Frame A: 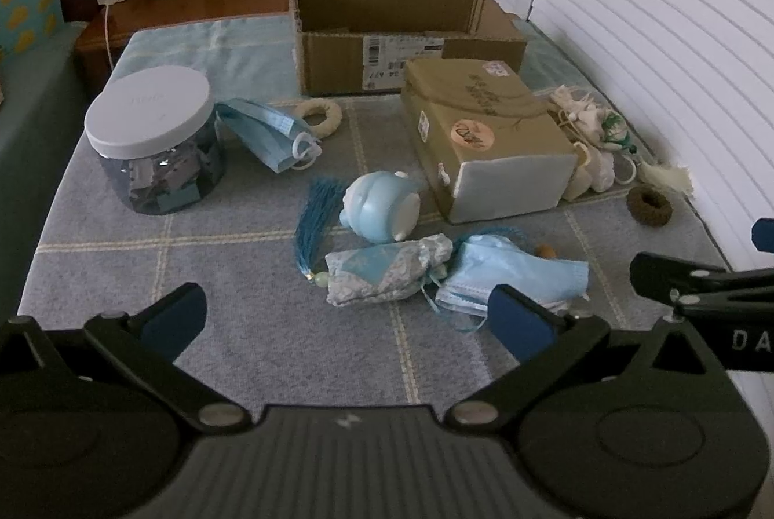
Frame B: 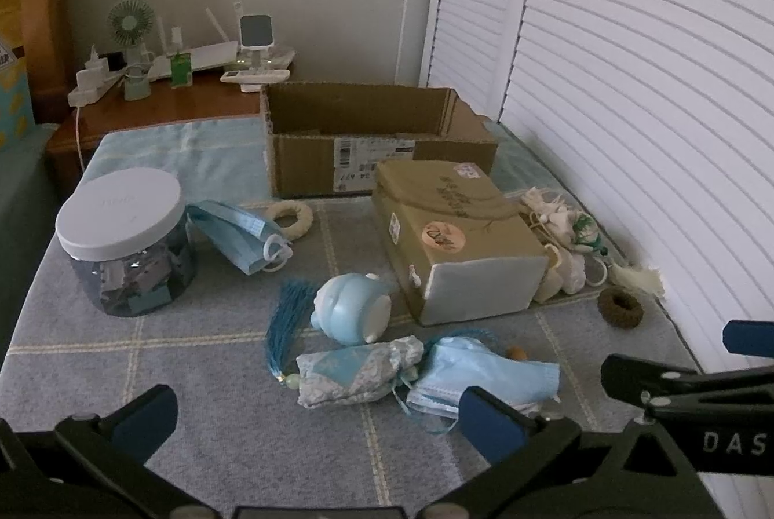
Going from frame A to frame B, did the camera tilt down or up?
up
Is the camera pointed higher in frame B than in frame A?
yes
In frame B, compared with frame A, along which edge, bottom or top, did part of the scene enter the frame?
top
